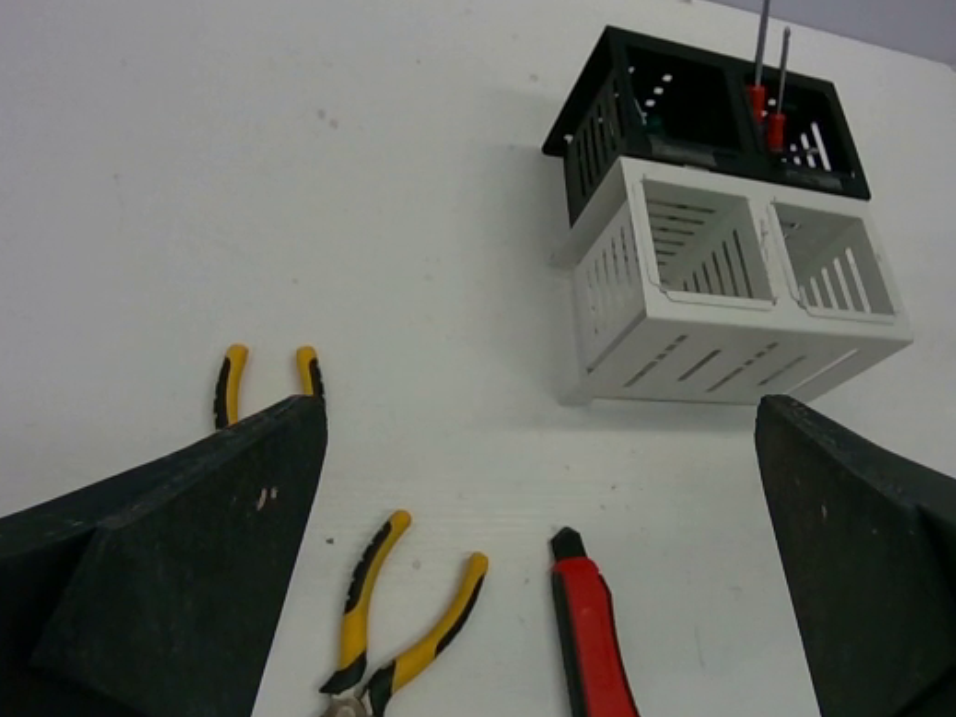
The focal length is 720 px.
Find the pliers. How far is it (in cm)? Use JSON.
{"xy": [354, 703], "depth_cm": 35.2}
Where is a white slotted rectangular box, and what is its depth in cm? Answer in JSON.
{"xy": [728, 316], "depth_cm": 38.8}
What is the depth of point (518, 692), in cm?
39.0
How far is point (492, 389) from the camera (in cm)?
46.3
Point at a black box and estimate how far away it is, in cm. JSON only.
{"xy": [678, 104], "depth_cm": 51.4}
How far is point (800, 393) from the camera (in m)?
0.499
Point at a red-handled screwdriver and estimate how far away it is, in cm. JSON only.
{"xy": [776, 122], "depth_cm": 49.7}
